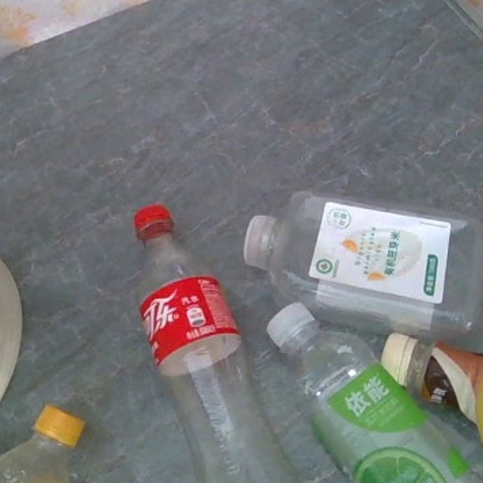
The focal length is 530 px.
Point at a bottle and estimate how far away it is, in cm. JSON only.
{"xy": [246, 478], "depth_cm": 31.1}
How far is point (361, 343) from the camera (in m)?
0.33
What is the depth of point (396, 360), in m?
0.34
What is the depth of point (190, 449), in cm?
33.5
